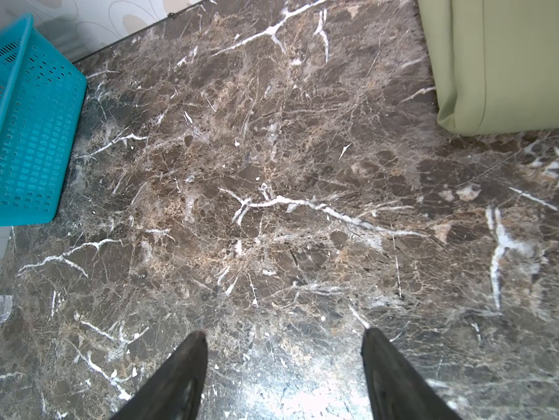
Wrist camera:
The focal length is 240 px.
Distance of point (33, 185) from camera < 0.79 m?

yes

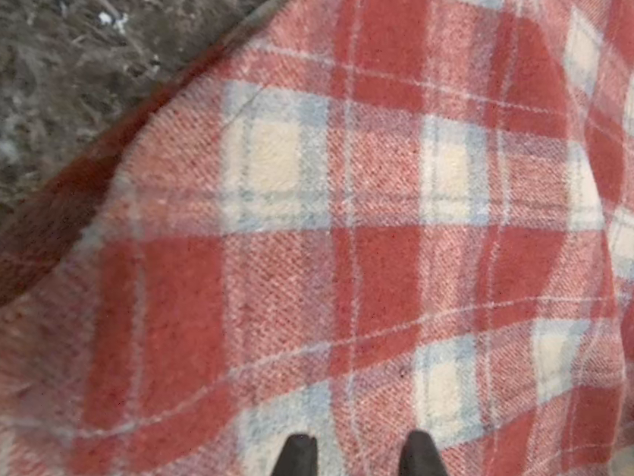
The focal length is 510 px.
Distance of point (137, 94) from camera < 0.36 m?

yes

